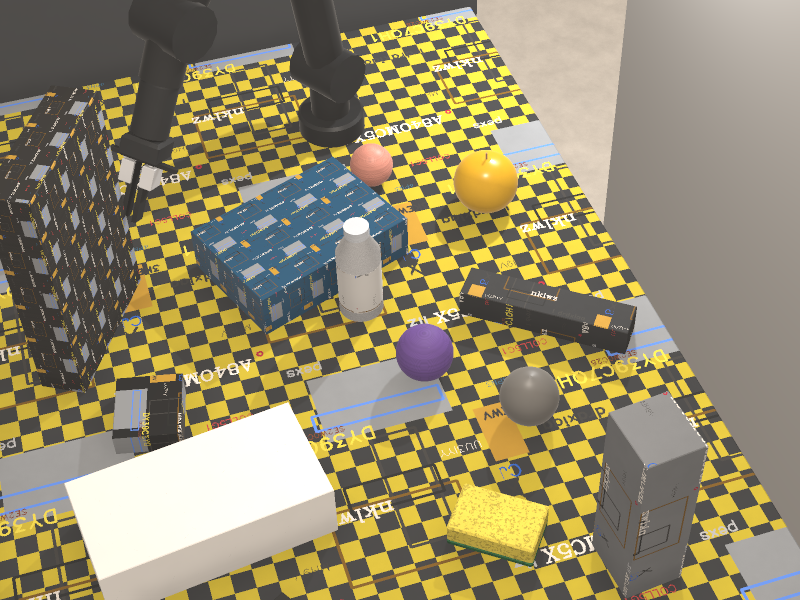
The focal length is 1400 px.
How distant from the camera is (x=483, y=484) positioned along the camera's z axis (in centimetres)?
151.7

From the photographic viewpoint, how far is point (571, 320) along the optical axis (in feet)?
5.350

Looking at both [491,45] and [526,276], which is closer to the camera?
[526,276]

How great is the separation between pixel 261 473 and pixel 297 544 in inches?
3.44

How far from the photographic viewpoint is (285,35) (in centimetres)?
207.0

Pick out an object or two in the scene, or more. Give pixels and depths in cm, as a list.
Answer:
- sponge [497,525]: 144.4 cm
- box [647,493]: 128.6 cm

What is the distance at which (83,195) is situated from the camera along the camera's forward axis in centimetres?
153.6

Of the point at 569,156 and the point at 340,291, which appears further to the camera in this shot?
the point at 569,156

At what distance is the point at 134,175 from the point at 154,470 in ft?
1.318

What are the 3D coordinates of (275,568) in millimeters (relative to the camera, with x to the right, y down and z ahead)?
(-129, 279, 1451)

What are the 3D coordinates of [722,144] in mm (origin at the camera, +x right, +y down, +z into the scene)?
(470, -227, 2036)

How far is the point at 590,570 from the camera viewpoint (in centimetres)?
143.9

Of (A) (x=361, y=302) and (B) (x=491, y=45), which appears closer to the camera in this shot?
(A) (x=361, y=302)

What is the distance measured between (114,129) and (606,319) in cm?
76.5

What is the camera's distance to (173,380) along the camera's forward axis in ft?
5.230

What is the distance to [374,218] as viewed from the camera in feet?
5.660

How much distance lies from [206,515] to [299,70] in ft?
2.259

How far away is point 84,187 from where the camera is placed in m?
1.536
